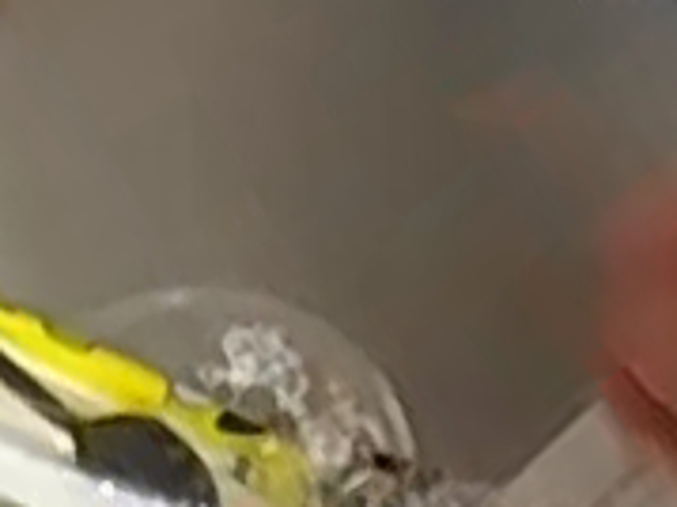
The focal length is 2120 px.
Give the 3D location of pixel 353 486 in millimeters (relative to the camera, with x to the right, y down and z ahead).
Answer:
(4, 60, 541)

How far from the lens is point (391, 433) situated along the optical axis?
0.56m

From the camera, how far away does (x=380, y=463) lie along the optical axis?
54.4 cm

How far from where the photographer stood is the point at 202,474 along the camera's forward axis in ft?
1.81

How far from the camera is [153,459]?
555 millimetres

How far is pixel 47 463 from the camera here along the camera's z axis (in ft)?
1.78

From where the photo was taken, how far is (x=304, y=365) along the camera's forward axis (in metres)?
0.57

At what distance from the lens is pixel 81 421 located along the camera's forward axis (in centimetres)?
55.7

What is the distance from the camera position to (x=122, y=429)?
55.9 cm

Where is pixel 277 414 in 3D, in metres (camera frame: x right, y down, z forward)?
(-0.016, 0.043, 0.563)

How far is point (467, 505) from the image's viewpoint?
538mm

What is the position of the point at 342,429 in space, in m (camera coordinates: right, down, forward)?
(0.001, 0.047, 0.561)
